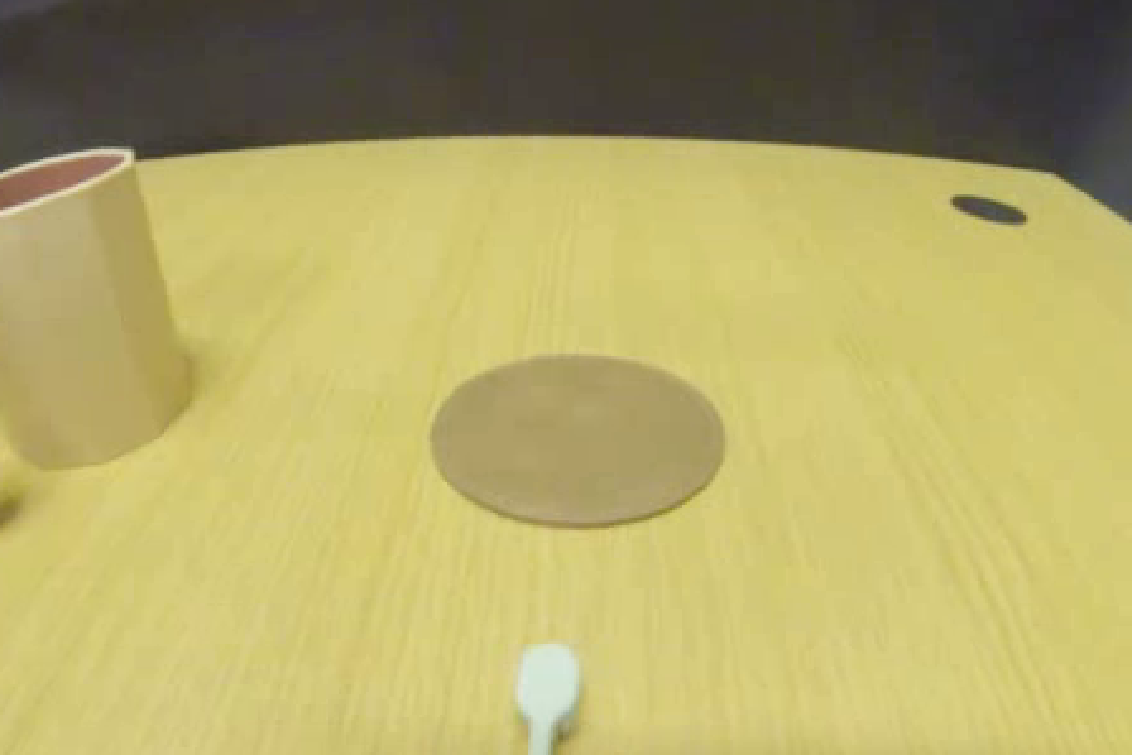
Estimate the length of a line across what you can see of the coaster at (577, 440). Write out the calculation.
Actual size ~ 10.0 cm
Edges: (430, 441), (723, 441)
Size in the image = 723 - 430 = 293 px
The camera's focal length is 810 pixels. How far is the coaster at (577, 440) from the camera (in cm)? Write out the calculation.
Depth = focal length * actual size / size in the image = 810 * 10.0 / 293 = 27.6 cm
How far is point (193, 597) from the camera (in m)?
0.216
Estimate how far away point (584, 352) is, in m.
0.325
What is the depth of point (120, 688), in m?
0.187
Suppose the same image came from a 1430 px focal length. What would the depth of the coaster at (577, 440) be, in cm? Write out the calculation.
Depth = focal length * actual size / size in the image = 1430 * 10.0 / 293 = 48.8 cm
